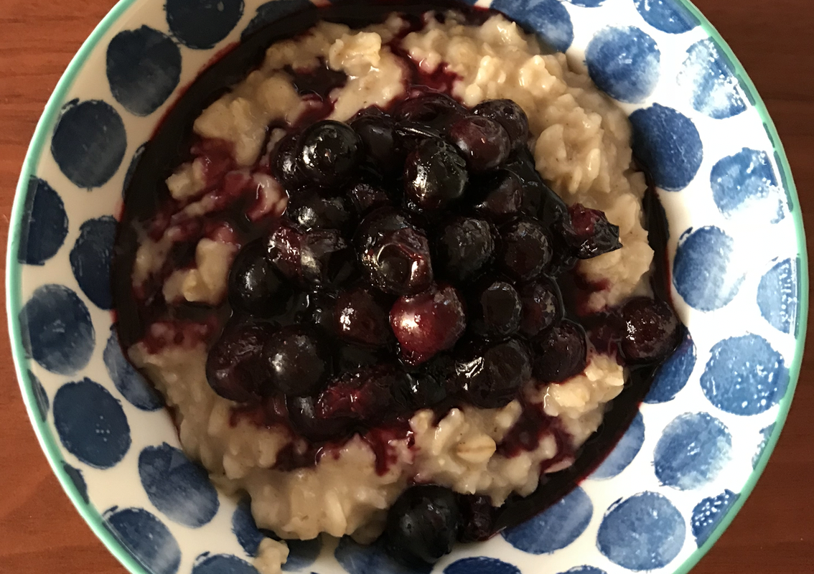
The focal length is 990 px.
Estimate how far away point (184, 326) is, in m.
0.207
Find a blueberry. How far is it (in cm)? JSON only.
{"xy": [393, 252], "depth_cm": 18.8}
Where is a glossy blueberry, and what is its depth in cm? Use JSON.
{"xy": [427, 322], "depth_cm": 19.0}
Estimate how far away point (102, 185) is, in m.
0.198
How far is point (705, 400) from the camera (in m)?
0.214
